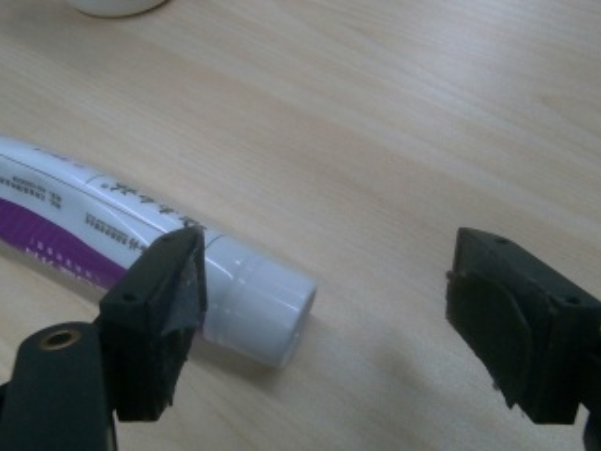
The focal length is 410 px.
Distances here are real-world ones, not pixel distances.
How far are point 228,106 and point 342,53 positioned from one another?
63mm

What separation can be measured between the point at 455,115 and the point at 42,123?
7.15 inches

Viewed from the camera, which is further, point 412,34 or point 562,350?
point 412,34

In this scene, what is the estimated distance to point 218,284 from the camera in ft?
0.36

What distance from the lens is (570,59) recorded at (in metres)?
0.20

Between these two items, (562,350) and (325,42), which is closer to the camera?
(562,350)

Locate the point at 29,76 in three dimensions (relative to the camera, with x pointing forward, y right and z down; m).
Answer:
(0.191, -0.130, -0.071)

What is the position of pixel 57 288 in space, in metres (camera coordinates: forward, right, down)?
(0.138, -0.084, 0.022)

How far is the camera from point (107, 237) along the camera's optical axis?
0.12 meters

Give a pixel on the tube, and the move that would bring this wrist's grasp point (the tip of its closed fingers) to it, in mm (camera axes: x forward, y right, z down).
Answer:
(81,226), offset (8, -72, -6)

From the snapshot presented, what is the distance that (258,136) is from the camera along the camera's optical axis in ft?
0.57

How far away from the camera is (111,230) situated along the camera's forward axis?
117mm

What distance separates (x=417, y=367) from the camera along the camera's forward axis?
0.13m

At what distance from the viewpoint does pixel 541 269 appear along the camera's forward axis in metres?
0.07

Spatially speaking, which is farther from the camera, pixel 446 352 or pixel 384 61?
pixel 384 61

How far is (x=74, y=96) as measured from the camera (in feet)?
0.60
